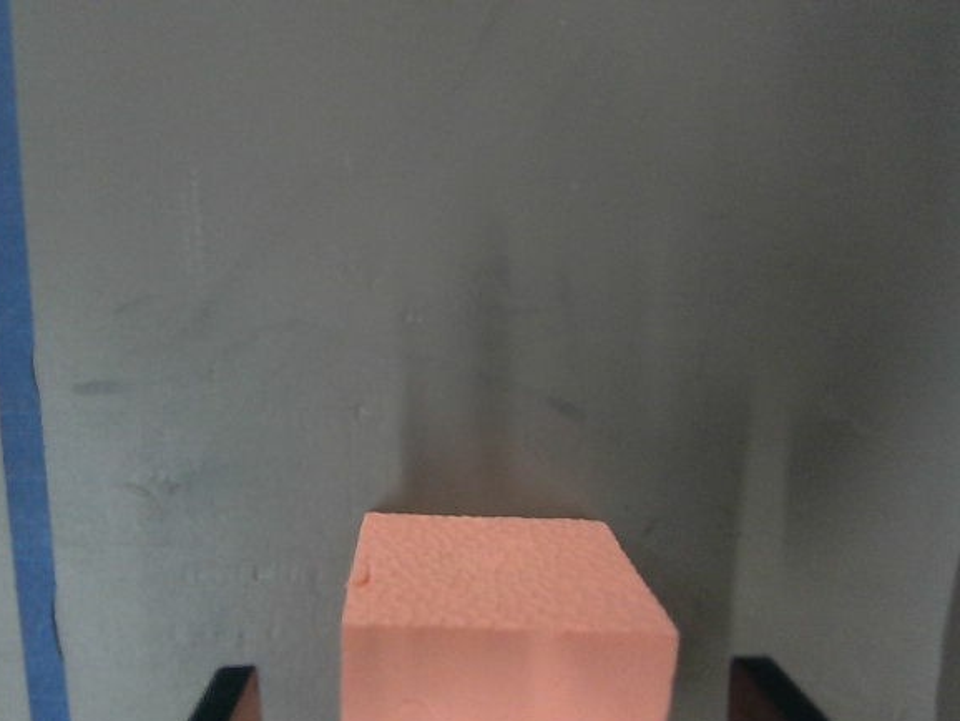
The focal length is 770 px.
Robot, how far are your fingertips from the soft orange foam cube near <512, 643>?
About 0.033 m.

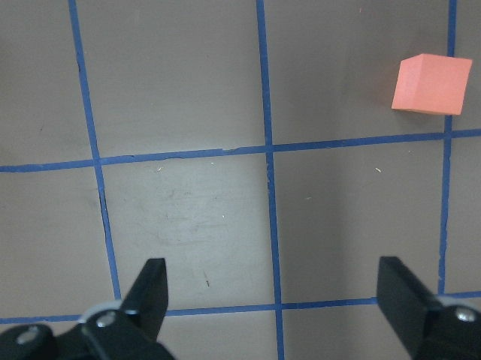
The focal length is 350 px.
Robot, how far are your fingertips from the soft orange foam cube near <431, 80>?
About 0.348 m.

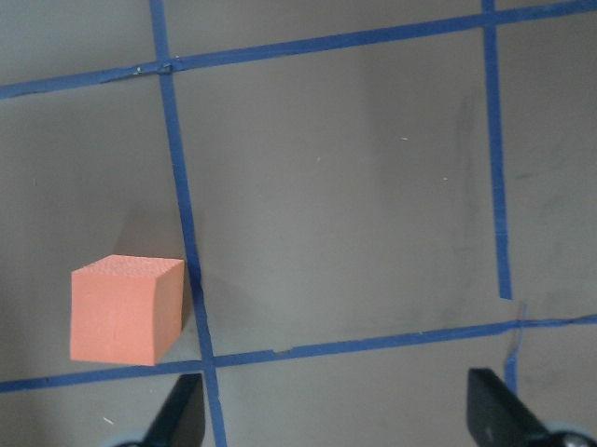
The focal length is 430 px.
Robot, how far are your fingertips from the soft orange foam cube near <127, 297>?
About 0.177 m.

